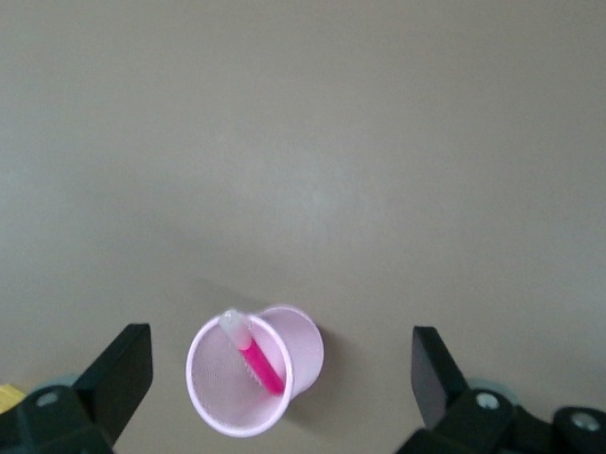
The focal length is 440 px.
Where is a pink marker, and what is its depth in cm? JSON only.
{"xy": [233, 323], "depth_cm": 33.1}
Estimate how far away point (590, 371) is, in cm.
34.9
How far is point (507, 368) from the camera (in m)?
0.37
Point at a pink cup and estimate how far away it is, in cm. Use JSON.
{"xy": [229, 397], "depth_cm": 37.7}
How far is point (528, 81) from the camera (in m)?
0.40
